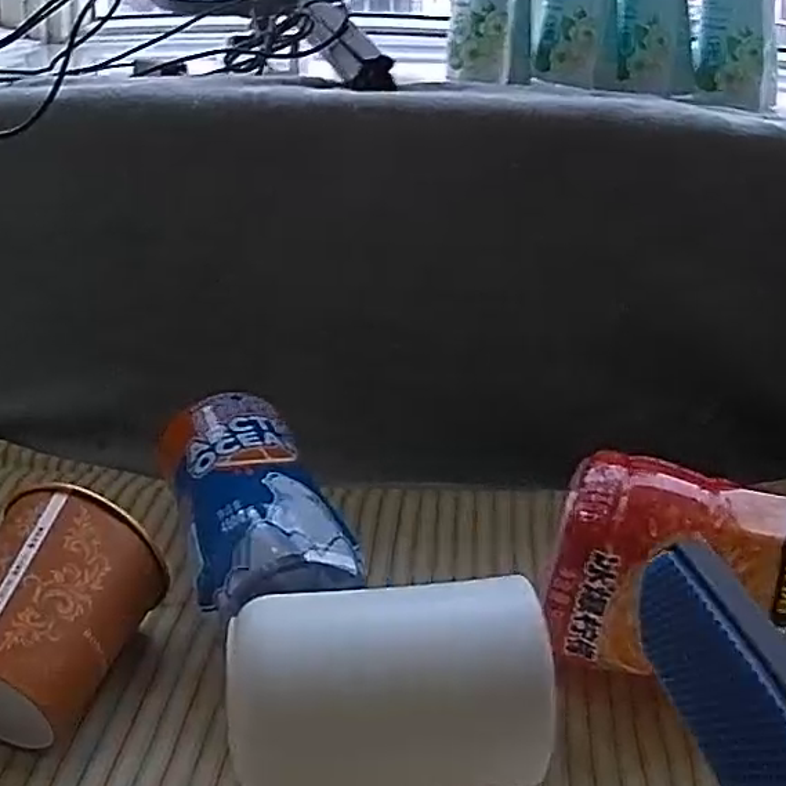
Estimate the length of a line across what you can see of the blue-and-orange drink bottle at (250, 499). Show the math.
True size ≈ 5.5 cm
Edge pixels: (184, 516), (318, 483)
Size in the image = √((318 − 184)² + (516 − 483)²) = 138 px
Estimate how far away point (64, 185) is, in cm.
45.8
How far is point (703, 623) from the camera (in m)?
0.09
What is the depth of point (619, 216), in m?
0.42
